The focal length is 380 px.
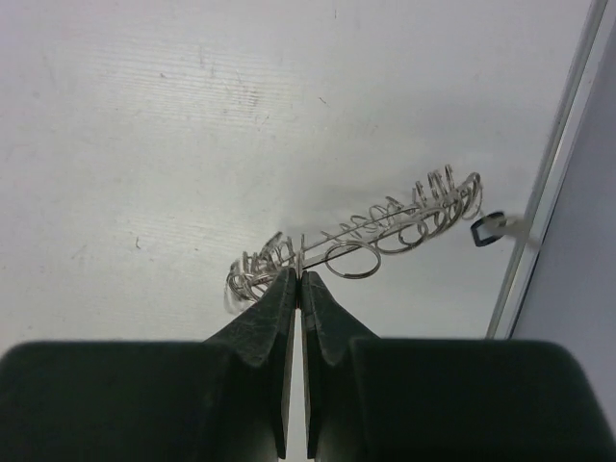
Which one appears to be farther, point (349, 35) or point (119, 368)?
point (349, 35)

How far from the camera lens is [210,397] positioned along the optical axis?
3.5 cm

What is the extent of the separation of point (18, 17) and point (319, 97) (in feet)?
0.78

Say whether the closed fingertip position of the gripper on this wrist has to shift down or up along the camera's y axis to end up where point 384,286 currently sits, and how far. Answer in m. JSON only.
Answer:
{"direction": "down", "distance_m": 0.032}

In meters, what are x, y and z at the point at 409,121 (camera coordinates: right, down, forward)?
(0.081, -0.085, 0.296)

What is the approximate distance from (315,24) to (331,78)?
0.131 feet

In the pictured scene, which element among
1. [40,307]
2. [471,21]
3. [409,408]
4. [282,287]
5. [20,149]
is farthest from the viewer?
[40,307]

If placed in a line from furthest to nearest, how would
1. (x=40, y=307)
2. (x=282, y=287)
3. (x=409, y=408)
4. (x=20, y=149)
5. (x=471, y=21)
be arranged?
(x=40, y=307) > (x=20, y=149) > (x=471, y=21) > (x=282, y=287) > (x=409, y=408)

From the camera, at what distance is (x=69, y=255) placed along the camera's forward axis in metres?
0.35

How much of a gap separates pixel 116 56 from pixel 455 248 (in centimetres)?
31.7

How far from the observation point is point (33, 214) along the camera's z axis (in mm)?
336

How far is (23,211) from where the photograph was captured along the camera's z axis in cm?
33.6

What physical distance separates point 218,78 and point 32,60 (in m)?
0.15

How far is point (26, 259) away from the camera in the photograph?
13.79 inches

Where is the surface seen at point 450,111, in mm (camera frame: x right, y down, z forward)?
(112, -92, 292)

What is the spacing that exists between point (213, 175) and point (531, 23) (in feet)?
0.88

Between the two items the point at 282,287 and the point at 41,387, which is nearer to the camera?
the point at 41,387

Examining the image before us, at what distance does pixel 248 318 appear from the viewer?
9.3 centimetres

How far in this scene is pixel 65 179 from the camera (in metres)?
0.33

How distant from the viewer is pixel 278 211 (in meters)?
0.32

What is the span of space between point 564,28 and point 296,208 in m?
0.24

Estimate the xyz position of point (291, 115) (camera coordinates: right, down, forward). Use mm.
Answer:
(-12, -91, 300)

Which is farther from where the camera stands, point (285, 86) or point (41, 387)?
point (285, 86)

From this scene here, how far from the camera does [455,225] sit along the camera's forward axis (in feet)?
1.05

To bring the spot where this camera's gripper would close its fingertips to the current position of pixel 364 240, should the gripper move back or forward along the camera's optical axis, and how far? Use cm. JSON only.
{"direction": "forward", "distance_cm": 17.7}

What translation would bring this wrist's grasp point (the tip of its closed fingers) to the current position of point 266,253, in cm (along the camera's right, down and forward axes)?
(-3.2, 0.2, 18.6)

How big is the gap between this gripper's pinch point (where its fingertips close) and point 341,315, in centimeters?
5.5
